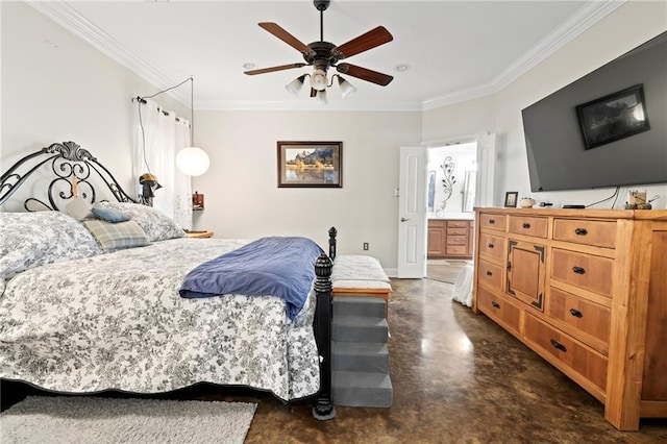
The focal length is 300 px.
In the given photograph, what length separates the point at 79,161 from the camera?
8.93 feet

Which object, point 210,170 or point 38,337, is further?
point 210,170

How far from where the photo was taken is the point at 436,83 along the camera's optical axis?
395 centimetres

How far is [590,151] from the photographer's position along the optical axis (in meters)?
2.31

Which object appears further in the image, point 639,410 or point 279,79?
point 279,79

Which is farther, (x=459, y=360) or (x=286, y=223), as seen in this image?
(x=286, y=223)

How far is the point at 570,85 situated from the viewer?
96.9 inches

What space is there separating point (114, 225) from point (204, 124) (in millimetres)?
2851

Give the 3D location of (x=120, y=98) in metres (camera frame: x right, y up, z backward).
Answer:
(-2.26, 1.31, -3.22)

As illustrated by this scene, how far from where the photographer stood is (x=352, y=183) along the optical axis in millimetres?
4793

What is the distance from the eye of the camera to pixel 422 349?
8.16 feet

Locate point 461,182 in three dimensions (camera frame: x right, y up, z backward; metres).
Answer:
(2.96, 0.91, -7.05)

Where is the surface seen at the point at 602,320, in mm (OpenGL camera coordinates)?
(1547, -565, -1745)

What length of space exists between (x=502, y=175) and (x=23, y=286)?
4470 mm

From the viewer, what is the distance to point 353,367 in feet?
6.05

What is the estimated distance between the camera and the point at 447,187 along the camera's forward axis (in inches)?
279

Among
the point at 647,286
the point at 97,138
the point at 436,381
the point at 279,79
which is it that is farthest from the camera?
the point at 279,79

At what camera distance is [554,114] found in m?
2.65

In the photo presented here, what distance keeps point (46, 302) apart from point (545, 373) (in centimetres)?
314

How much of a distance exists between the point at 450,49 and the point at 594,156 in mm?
1663

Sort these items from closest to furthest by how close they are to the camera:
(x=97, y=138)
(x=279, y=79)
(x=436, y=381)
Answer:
(x=436, y=381)
(x=97, y=138)
(x=279, y=79)

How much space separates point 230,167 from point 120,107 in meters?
1.74

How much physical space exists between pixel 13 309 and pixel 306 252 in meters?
1.72
